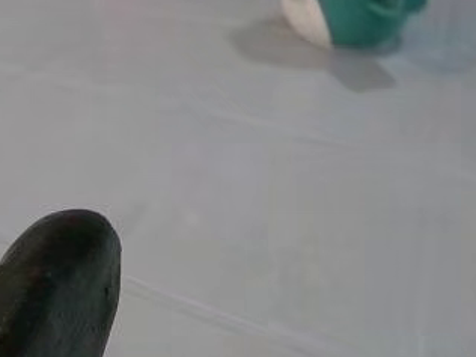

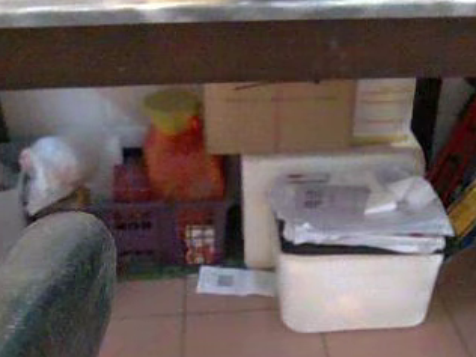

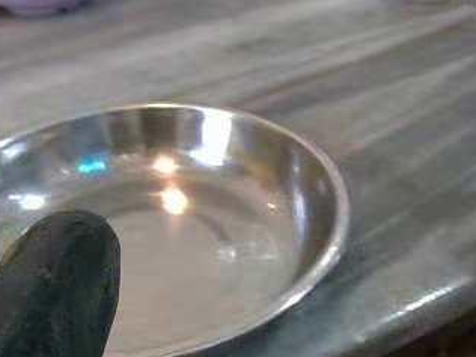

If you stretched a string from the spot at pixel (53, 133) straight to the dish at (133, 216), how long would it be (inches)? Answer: 2.1 inches
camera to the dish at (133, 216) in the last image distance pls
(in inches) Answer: 10.7 inches
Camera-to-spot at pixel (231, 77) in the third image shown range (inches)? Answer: 16.0 inches
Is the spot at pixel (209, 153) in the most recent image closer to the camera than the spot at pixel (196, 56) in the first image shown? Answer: Yep
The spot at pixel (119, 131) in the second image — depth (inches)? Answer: 58.3 inches
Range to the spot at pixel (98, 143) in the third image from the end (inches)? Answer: 10.9 inches
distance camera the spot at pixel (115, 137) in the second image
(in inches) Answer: 57.6 inches
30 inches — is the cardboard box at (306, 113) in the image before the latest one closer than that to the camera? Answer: Nope
